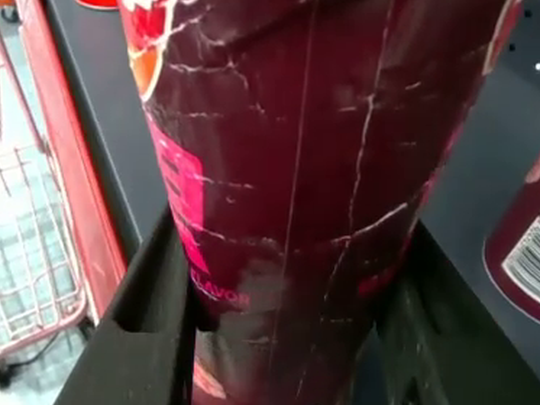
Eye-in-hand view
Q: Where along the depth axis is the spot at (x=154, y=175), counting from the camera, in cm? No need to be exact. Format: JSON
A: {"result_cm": 25}
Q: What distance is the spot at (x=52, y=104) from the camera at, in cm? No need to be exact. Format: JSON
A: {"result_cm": 31}
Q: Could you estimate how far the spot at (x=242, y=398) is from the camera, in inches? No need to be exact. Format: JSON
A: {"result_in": 4}
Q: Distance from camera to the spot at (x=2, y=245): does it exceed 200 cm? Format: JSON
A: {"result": false}
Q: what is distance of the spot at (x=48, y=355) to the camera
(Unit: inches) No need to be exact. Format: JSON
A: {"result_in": 40}
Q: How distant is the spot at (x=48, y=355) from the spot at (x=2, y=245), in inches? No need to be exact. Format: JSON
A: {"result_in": 14}
